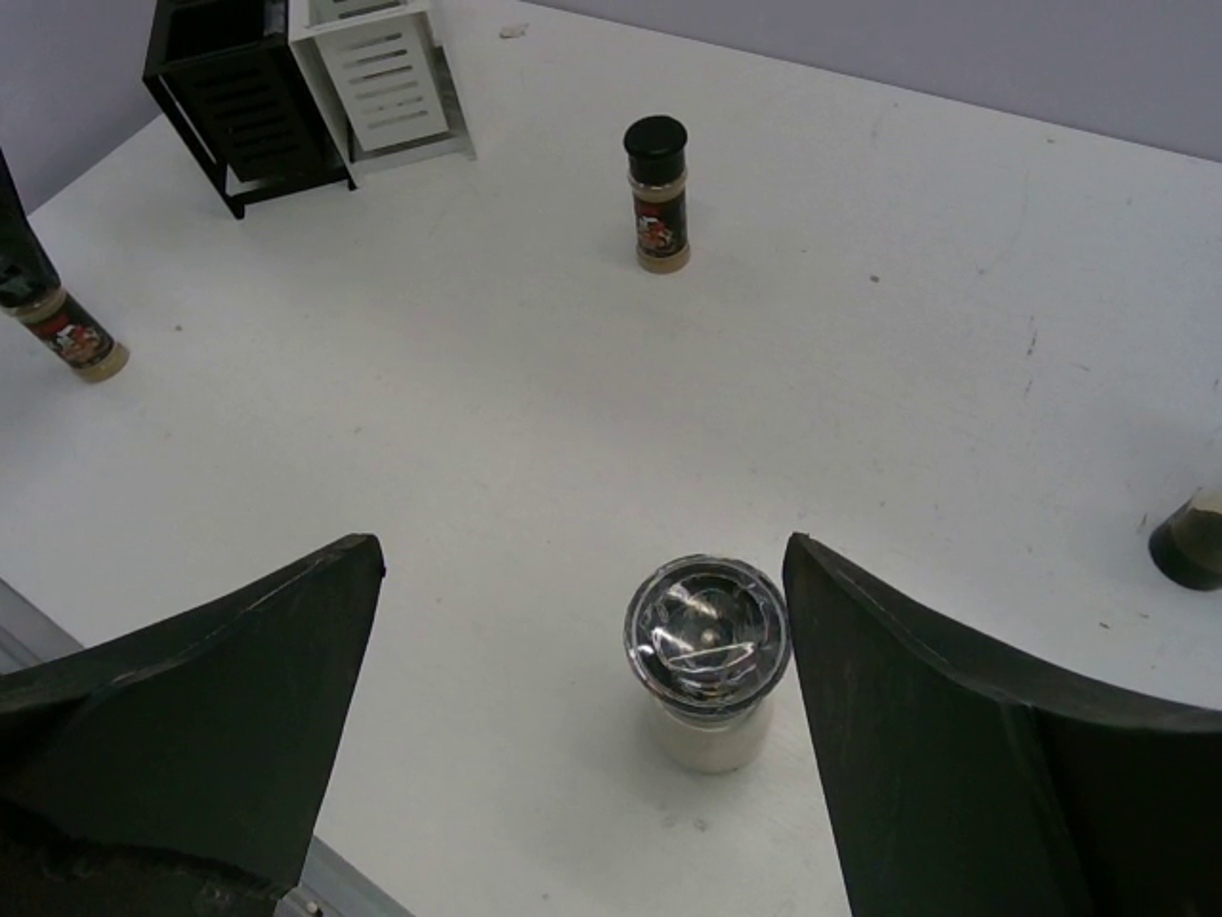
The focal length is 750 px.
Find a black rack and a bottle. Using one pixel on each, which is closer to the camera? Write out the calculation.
Black rack: at (222, 75), depth ~ 55.5 cm
Bottle: at (655, 142), depth ~ 47.1 cm
Compare the depths: 47.1 < 55.5
Closer to the camera: bottle
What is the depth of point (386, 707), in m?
0.411
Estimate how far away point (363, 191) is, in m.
0.643
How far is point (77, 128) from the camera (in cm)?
71.6
